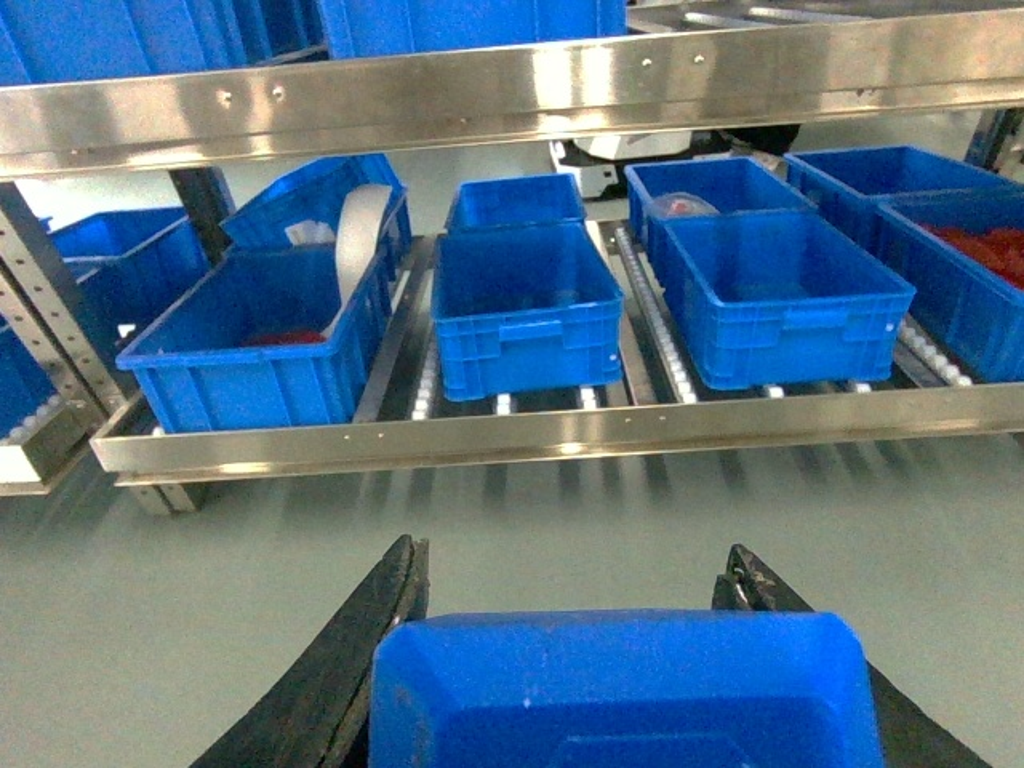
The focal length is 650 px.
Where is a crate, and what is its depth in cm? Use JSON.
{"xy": [816, 284], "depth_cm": 136.7}
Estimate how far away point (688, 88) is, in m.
0.728
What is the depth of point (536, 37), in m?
0.702
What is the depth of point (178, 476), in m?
1.151
